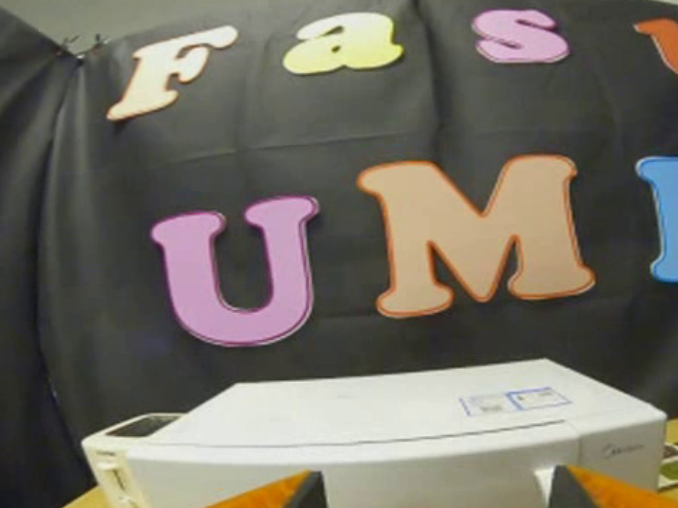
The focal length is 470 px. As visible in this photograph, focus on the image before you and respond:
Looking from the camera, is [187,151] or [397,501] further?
[187,151]

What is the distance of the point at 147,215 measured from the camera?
0.777 metres

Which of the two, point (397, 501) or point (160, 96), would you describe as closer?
point (397, 501)

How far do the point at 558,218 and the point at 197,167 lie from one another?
636 mm

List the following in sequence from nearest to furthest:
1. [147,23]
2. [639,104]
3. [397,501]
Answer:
[397,501]
[639,104]
[147,23]

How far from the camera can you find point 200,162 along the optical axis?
0.788m

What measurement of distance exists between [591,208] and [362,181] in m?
0.395

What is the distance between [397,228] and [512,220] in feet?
0.631

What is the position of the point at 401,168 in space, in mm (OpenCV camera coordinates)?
(99, -163, 747)

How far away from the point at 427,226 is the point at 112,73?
0.778 m

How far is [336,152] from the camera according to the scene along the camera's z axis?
0.771m

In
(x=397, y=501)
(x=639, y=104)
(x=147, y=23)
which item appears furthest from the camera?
(x=147, y=23)

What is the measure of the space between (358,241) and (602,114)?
535 mm

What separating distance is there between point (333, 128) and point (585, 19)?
614 mm

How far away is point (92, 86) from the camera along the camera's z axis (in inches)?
33.36

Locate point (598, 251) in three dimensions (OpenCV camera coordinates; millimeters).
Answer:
(432, -14, 681)

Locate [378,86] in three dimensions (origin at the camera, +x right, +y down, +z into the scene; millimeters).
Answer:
(59, -353, 796)

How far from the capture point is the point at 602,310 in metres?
0.663

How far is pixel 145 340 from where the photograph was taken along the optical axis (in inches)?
28.91

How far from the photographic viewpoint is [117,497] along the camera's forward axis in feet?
1.630

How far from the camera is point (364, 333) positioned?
2.357 feet

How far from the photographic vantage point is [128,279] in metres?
0.758
